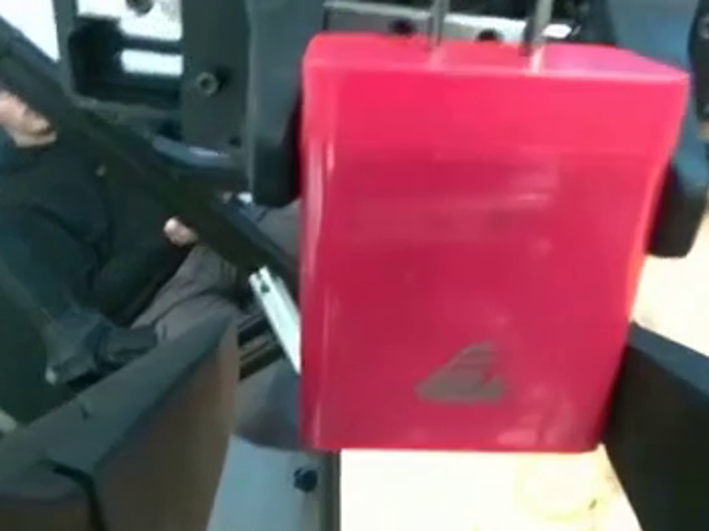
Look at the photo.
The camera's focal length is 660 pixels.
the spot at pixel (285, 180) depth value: 9.1 centimetres
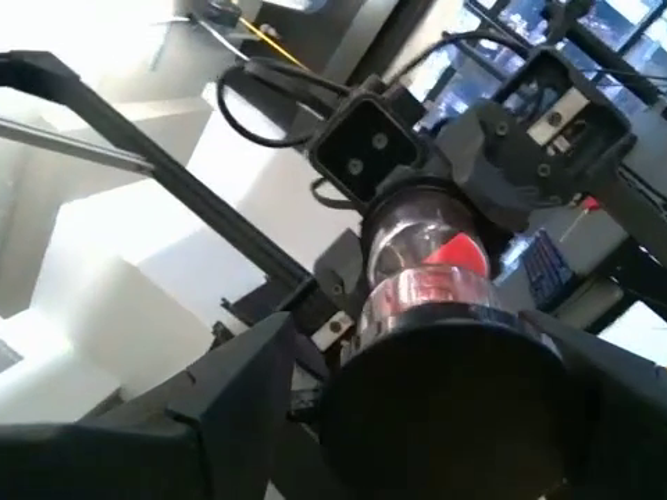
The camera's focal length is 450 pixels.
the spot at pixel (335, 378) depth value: 7.7 centimetres
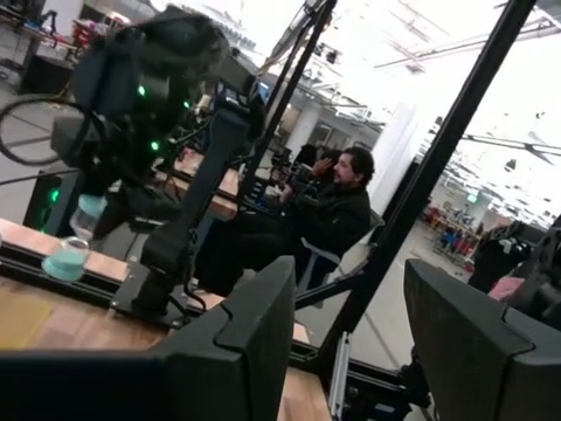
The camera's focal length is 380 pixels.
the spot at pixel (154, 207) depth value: 45.7 centimetres
